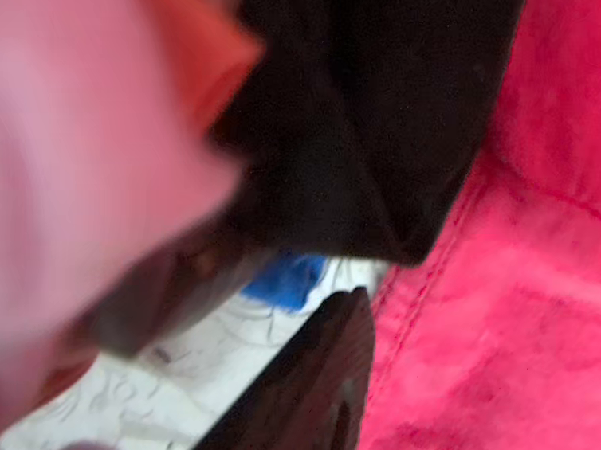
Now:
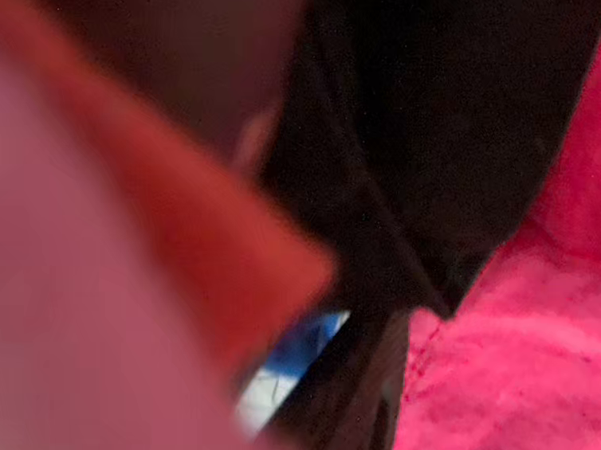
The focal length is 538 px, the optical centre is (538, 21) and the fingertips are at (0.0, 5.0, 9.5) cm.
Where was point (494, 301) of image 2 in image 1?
[469, 239]
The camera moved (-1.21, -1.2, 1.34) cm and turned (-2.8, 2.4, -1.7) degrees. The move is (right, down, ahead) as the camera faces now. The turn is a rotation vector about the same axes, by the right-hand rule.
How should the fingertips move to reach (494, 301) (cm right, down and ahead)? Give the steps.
In image 1: (469, 239)
Lens distortion: small
With the camera's turn undone = (469, 239) rotated by (2.8, -2.4, 1.7) degrees = (441, 208)
Disparity in y = 208 - 301 = -93 px
Pixels from centre = 208 - 21 = 187 px
Depth = (focal length * move down - pixels from centre * move ahead) / disparity = (538 * (-1.2) - 187 * 1.34) / (-93) = (-645.6 - 250.58) / (-93) = -896.18 / (-93) = 9.6 cm
Right of the camera: about -0.8 cm
Down from the camera: about 4.7 cm
Offset = (right, down, depth) - fingertips = (-0.8, 4.7, 9.6) - (0.0, 5.0, 9.5) = (-0.8, -0.3, 0.1) cm
Between the fingers? yes
